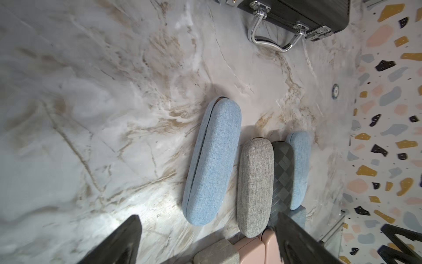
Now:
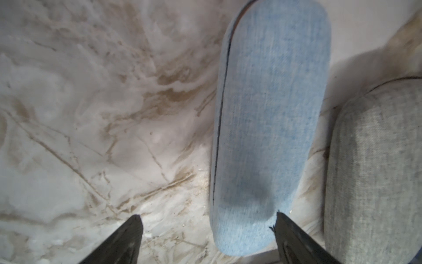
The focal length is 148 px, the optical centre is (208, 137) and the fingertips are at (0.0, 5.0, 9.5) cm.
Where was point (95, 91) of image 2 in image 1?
[129, 108]
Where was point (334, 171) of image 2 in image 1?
[242, 172]
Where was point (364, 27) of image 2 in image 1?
[249, 116]
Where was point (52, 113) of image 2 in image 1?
[88, 113]
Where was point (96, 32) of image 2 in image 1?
[144, 80]
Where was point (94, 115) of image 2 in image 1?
[122, 123]
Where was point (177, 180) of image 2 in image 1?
[163, 177]
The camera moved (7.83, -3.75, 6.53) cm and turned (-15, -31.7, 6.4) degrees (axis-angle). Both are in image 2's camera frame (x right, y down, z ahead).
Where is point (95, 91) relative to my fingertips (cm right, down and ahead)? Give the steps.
In image 1: (129, 108)
Lens distortion: small
With the camera's turn undone = (129, 108) rotated by (15, 31.7, -6.4) degrees = (211, 75)
Parallax in x = 211 − 95 = 116 px
Pixels from centre = 211 − 208 = 3 px
Depth = (focal length × move right − pixels from centre × move ahead) / parallax = (148 × 7.83 − 3 × 6.53) / 116 = (1158.84 − 19.59) / 116 = 1139.25 / 116 = 9.8 cm
Right of the camera ≈ -7.5 cm
Down from the camera ≈ -2.9 cm
Offset = (right, down, depth) − fingertips = (-7.5, -2.9, 9.8) − (0.0, 5.0, 9.5) = (-7.5, -7.9, 0.3) cm
Would the fingertips close on that exact spot? no
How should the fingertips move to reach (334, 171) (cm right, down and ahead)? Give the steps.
In image 1: (242, 172)
Lens distortion: small
With the camera's turn undone = (242, 172) rotated by (15, 31.7, -6.4) degrees = (355, 126)
Parallax in y = 126 − 171 = -45 px
Pixels from centre = 126 − 137 = -11 px
Depth = (focal length × move down − pixels from centre × move ahead) / parallax = (148 × (-3.75) − (-11) × 6.53) / (-45) = (-555 − (-71.83)) / (-45) = -483.17 / (-45) = 10.7 cm
Right of the camera ≈ 9.1 cm
Down from the camera ≈ 2.3 cm
Offset = (right, down, depth) − fingertips = (9.1, 2.3, 10.7) − (0.0, 5.0, 9.5) = (9.1, -2.7, 1.2) cm
Would the fingertips close on that exact spot? no
